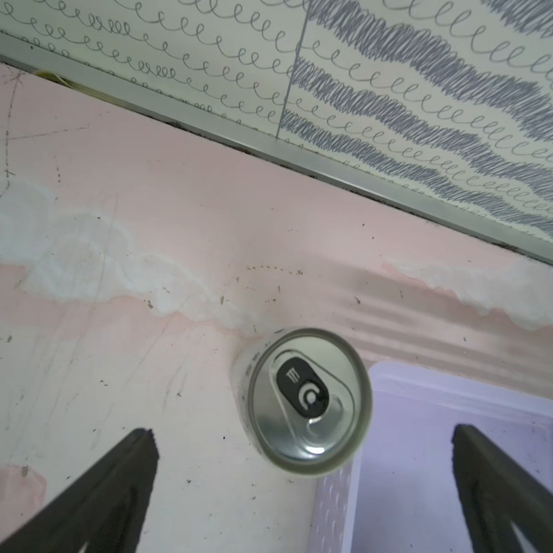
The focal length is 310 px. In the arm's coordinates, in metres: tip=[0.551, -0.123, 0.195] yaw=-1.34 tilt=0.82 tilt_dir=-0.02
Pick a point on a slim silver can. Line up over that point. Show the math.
Slim silver can: at (301, 383)
Spot straight below the gripper: (283, 430)
Error right in the picture ≈ 0.007 m
Error up in the picture ≈ 0.016 m
Picture right, in the arm's axes = (cos(yaw), sin(yaw)) = (cos(-1.34), sin(-1.34)) = (0.229, -0.973)
Picture up, in the arm's axes = (-sin(yaw), cos(yaw)) = (0.973, 0.229)
Move = error right × picture right + error up × picture up = 0.007 × (0.229, -0.973) + 0.016 × (0.973, 0.229) = (0.017, -0.003) m
Goal = tip + move = (0.551, -0.123) + (0.017, -0.003) = (0.568, -0.126) m
Distance to move = √(0.017² + (-0.003)²) = 0.017 m
Lined up before the move (within 0.02 m)? 0.017 < 0.02, so yes
